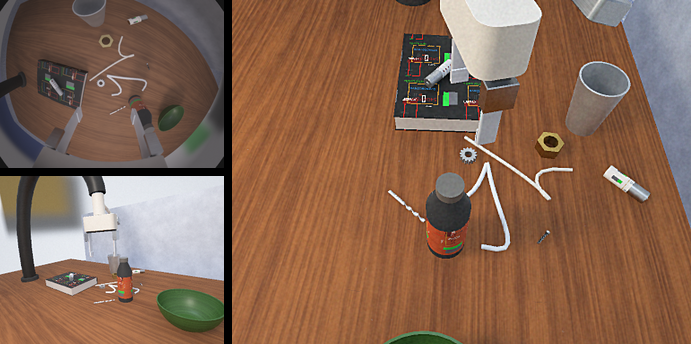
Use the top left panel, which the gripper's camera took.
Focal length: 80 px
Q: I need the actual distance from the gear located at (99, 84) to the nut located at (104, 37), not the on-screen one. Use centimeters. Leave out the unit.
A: 15.2
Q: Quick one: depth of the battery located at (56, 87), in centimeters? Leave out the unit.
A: 23.6
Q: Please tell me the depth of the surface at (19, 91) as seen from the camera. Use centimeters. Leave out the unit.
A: 29.8
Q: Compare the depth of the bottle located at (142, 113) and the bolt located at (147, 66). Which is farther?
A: bolt
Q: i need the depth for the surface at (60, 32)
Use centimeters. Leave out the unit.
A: 22.1
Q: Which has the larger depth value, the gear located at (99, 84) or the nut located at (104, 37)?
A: gear
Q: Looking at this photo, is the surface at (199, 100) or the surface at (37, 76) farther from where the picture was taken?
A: surface at (199, 100)
